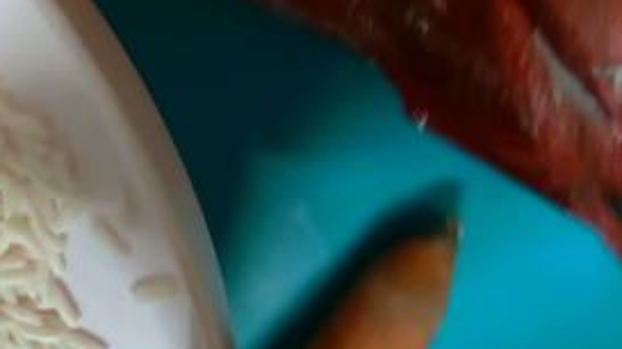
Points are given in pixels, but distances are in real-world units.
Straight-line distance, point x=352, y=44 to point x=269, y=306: 5.3 cm.
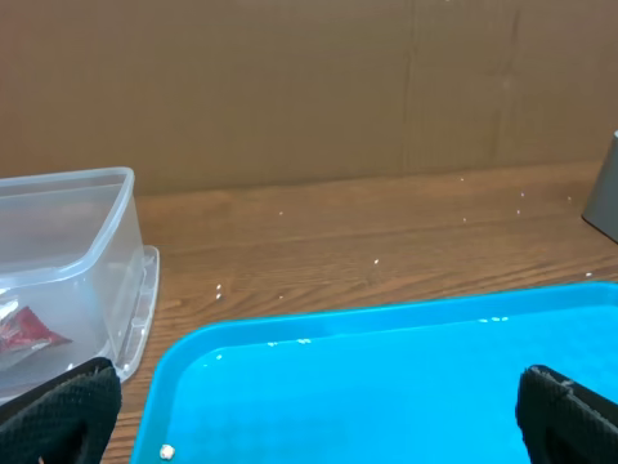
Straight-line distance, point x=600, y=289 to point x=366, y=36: 39.2 cm.
